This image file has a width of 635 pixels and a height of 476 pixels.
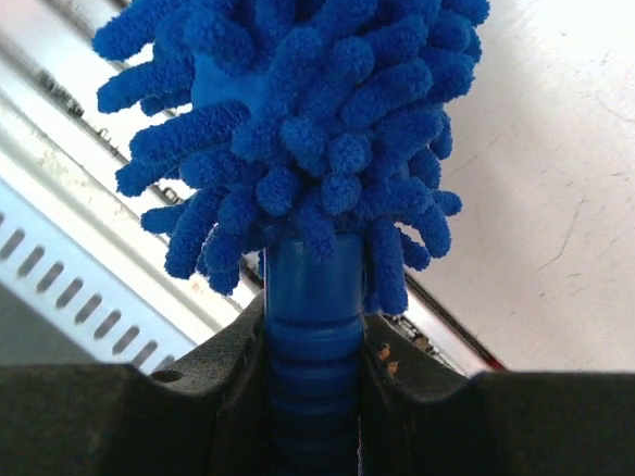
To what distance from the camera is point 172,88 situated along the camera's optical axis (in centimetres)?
9.3

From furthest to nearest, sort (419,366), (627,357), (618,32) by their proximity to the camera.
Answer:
1. (627,357)
2. (618,32)
3. (419,366)

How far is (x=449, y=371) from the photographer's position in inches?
3.18

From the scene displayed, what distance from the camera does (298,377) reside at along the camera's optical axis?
3.88 inches

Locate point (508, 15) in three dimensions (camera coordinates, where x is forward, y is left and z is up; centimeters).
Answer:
(17.7, -7.8, 9.1)

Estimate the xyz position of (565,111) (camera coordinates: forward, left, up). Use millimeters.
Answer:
(185, -107, 54)

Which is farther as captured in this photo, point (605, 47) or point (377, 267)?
point (605, 47)

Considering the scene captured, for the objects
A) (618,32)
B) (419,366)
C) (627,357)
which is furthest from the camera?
(627,357)

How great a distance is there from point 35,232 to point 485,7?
19.6cm

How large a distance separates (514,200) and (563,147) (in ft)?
0.099

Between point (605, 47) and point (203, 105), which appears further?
point (605, 47)

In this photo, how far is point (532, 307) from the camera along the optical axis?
202 mm

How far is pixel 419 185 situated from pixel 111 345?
0.175m

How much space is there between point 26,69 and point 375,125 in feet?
0.557

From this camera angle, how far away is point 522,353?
206 millimetres

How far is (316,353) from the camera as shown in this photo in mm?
98

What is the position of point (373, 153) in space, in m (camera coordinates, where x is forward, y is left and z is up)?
(0.091, -0.012, 0.018)

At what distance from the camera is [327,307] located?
0.324 feet

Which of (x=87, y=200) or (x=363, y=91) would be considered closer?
(x=363, y=91)

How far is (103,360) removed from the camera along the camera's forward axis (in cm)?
20.5

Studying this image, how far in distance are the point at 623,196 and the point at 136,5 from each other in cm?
20.5

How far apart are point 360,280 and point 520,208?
0.123 meters

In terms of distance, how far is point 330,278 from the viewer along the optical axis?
9.8cm
